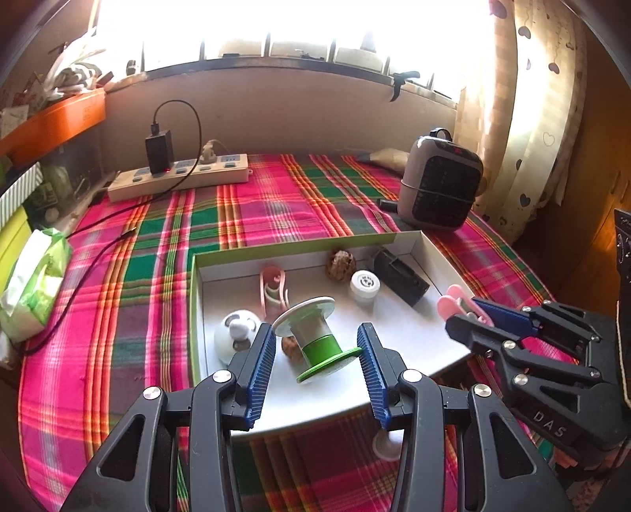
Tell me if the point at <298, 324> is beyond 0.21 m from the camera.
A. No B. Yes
A. No
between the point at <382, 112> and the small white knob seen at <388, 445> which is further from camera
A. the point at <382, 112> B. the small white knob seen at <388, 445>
A. the point at <382, 112>
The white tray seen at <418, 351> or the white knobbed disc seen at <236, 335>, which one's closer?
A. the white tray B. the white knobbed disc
B. the white knobbed disc
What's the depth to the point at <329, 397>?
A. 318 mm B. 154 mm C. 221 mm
B. 154 mm
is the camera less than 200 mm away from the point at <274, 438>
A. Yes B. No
A. Yes
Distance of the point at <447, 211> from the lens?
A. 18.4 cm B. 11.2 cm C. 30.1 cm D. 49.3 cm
C. 30.1 cm
